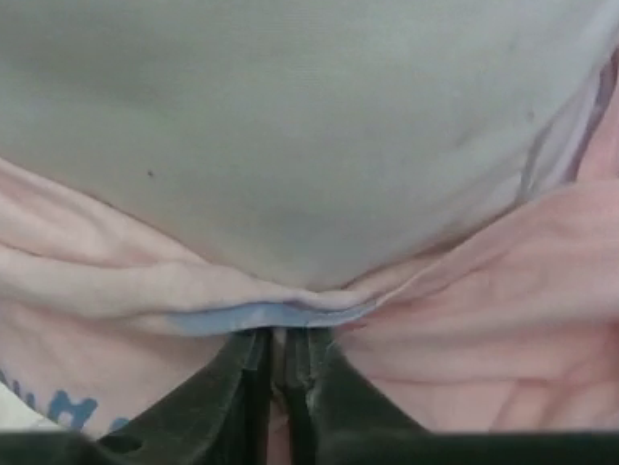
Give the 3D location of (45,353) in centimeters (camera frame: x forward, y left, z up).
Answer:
(15.7, 6.6, -3.0)

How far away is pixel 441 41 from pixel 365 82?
0.015 m

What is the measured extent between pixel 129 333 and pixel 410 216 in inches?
2.77

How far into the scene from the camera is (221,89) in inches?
4.54

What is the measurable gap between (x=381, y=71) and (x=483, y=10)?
0.021 metres

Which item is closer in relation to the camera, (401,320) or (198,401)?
(198,401)

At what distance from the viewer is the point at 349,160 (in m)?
0.123

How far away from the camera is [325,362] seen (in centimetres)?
10.6

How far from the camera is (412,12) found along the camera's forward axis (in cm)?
10.8

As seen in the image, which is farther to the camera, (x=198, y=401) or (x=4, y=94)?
(x=4, y=94)

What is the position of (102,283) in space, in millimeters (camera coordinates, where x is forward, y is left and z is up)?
(136, 45, -11)

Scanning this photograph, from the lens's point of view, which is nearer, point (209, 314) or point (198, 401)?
point (198, 401)

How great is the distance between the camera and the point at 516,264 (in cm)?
14.6

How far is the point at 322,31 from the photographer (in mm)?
108

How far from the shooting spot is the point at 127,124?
0.405 ft

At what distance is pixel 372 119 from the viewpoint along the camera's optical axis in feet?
0.386

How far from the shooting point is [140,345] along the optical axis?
0.149 metres

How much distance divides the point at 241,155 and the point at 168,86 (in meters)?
0.019

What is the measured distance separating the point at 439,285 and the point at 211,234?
5.3 centimetres

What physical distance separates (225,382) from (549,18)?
8.7 centimetres

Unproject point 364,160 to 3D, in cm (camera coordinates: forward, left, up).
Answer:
(12.3, -1.1, 1.4)
